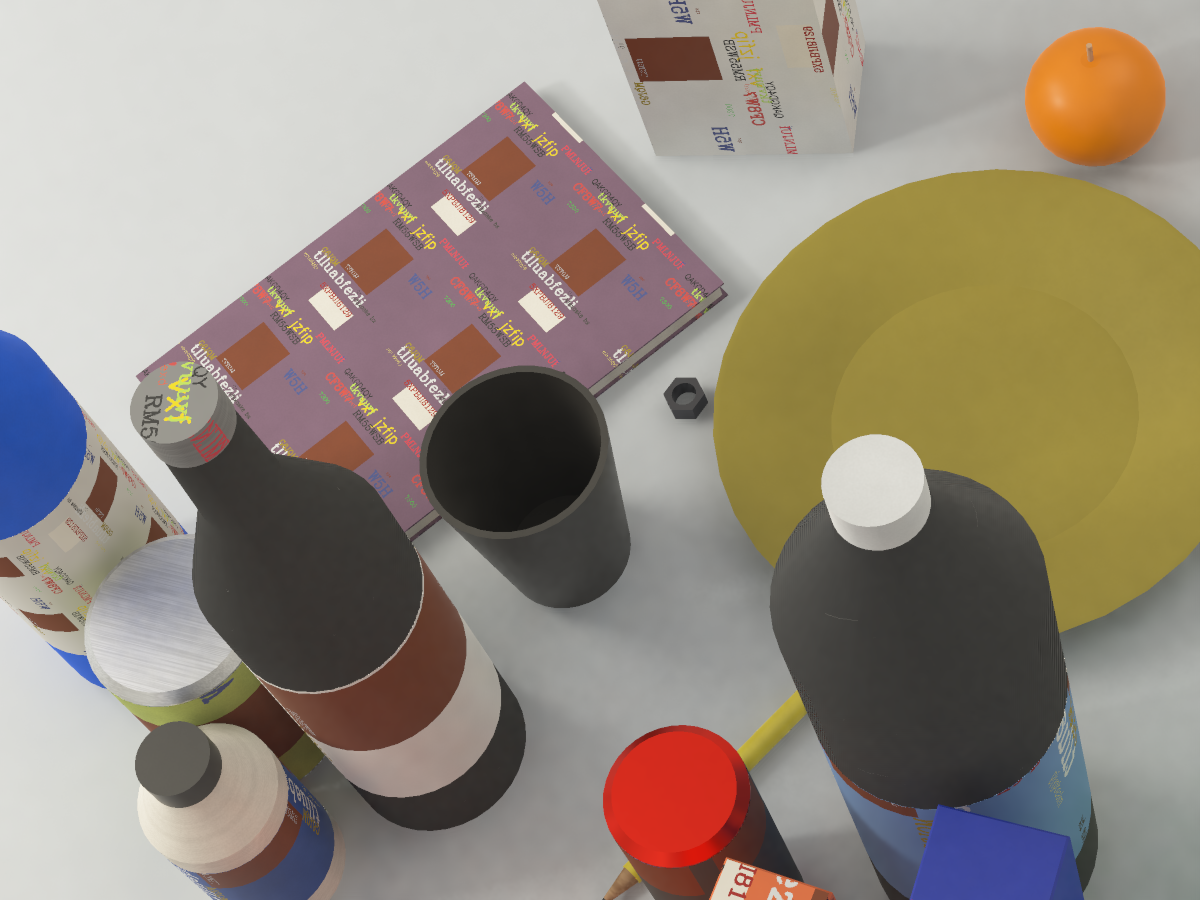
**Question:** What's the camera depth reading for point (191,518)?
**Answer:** roughly 118.1 centimeters

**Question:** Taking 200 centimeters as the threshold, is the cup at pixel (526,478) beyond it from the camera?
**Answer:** no

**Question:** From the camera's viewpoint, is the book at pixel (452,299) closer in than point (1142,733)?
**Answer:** no

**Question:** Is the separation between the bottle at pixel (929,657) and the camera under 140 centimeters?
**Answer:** yes

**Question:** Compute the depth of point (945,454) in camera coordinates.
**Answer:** roughly 110.4 centimeters

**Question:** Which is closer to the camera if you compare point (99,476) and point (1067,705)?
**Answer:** point (1067,705)

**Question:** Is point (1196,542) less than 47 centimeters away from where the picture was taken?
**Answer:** no

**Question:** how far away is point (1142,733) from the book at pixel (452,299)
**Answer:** roughly 36.8 centimeters

